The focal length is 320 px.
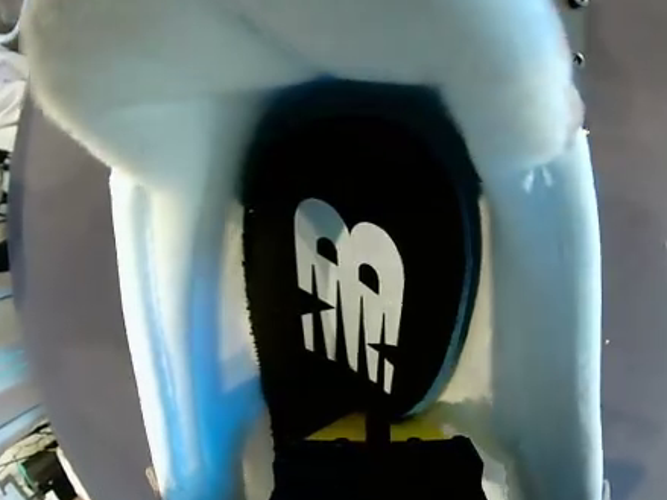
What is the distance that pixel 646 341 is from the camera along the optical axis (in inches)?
3.70

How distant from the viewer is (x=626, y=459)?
0.309 feet

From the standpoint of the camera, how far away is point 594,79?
0.313 ft

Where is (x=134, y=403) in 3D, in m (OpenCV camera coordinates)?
(-0.137, 0.094, 0.164)

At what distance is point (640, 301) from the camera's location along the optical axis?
0.095 meters

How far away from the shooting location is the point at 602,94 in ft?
0.312

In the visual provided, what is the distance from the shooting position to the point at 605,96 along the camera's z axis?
0.095 meters

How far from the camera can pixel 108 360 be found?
0.548ft

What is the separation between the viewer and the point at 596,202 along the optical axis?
0.100m

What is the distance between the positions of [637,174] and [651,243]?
1.33 inches

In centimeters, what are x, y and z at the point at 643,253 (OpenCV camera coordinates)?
(13.8, -0.4, 9.4)

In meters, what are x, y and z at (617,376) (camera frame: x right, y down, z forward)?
(0.135, 0.057, 0.099)

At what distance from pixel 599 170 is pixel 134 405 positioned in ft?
0.949

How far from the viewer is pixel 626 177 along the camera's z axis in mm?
95
